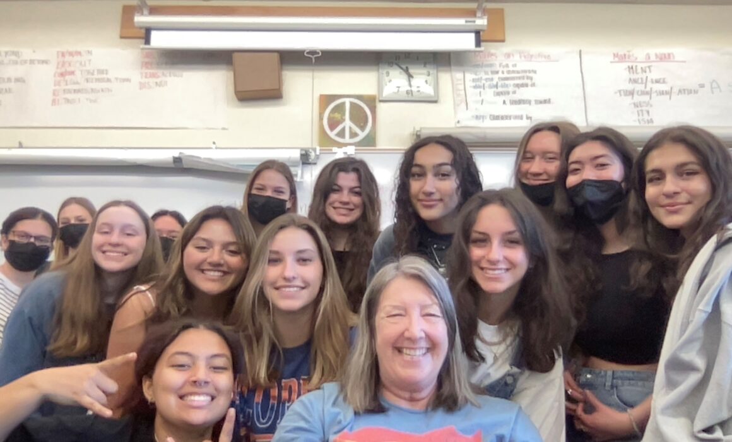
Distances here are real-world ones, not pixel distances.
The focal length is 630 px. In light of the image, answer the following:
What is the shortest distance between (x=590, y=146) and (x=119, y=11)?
2906 millimetres

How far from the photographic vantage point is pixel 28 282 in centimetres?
272

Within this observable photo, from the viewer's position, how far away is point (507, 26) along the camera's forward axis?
3652mm

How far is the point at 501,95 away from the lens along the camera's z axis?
139 inches

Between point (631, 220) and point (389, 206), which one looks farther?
point (389, 206)

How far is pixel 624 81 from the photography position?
141 inches

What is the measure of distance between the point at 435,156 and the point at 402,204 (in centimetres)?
21

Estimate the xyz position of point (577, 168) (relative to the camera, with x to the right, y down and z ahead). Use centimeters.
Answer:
(66, -16, 196)

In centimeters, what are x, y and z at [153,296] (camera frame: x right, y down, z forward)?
(-64, 23, 189)

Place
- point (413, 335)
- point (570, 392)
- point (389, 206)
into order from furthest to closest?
point (389, 206) → point (570, 392) → point (413, 335)

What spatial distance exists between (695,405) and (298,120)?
259 cm

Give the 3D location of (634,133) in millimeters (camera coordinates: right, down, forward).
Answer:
(1435, -467, 3357)

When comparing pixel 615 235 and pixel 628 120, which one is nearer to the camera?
pixel 615 235

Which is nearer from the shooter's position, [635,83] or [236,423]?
[236,423]

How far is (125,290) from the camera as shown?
2.11 m

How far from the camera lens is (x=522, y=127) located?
343cm

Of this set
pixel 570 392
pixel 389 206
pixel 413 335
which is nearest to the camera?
pixel 413 335

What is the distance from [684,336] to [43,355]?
183 centimetres

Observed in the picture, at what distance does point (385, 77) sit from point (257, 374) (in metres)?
2.22

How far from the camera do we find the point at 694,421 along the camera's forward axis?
4.44 ft

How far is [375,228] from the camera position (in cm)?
246

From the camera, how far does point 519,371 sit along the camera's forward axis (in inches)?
67.1

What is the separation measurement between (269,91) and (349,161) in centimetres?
113
